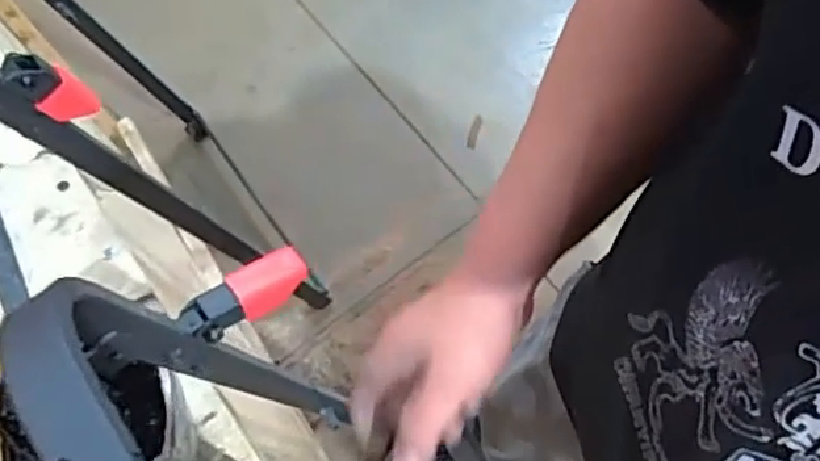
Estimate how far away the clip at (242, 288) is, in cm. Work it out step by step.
Opposite edges: (182, 330), (306, 264)
Actual size ≈ 9.7 cm
Size in pixels = √((306 − 182)² + (330 − 264)²) = 140 px
Focal length ≈ 760 px
Distance from the camera = focal length × actual size ÷ size in pixels = 760 × 9.7 ÷ 140 = 52.7 cm
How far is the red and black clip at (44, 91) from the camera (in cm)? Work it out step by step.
Opposite edges: (3, 60), (98, 113)
Actual size ≈ 9.1 cm
Size in pixels = √((98 − 3)² + (113 − 60)²) = 109 px
Distance from the camera = focal length × actual size ÷ size in pixels = 760 × 9.1 ÷ 109 = 63.4 cm
